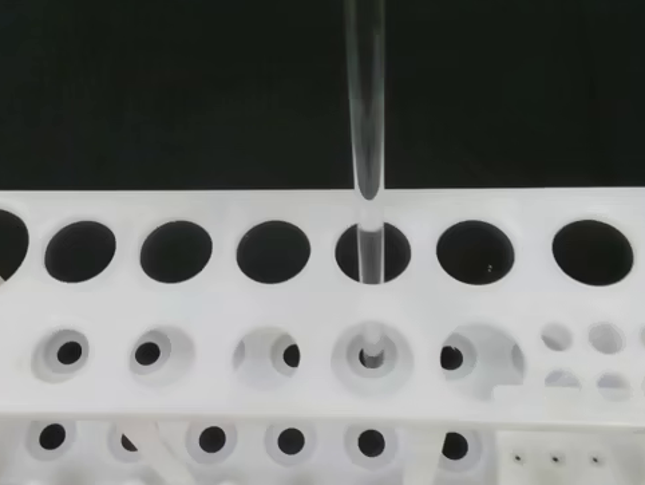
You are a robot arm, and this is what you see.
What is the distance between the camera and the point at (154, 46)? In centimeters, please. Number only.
38.8
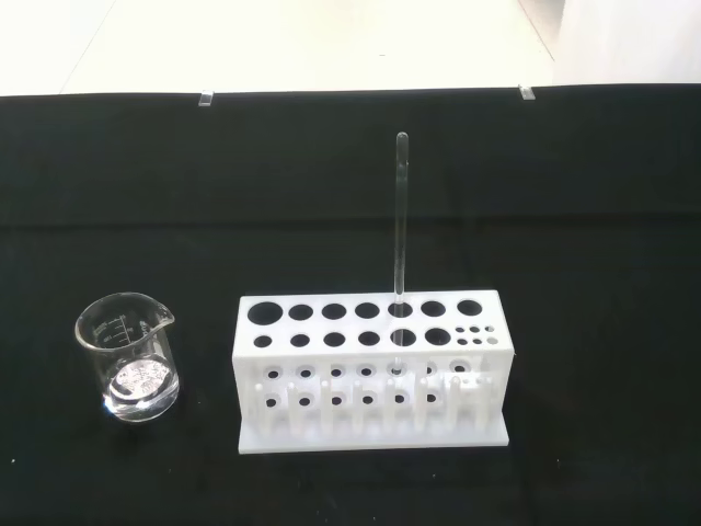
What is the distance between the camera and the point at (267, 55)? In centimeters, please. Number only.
255.0
